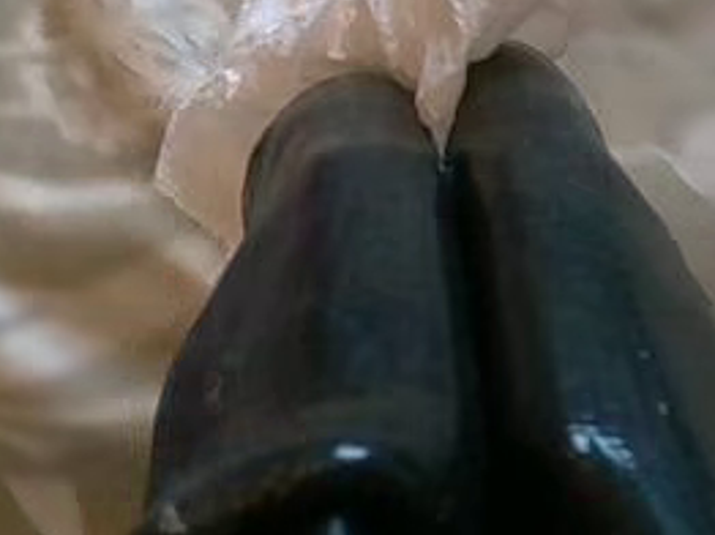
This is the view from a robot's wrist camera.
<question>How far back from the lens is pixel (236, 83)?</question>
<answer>Around 0.101 m.</answer>
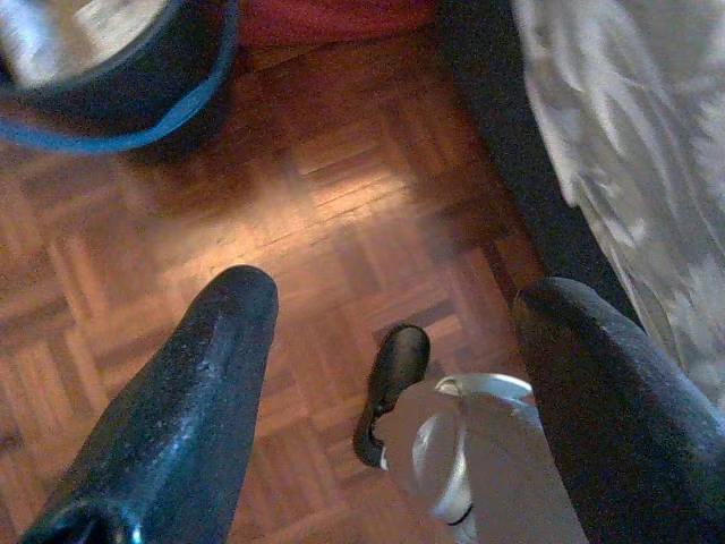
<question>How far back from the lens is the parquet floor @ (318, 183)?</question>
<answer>Around 0.667 m.</answer>
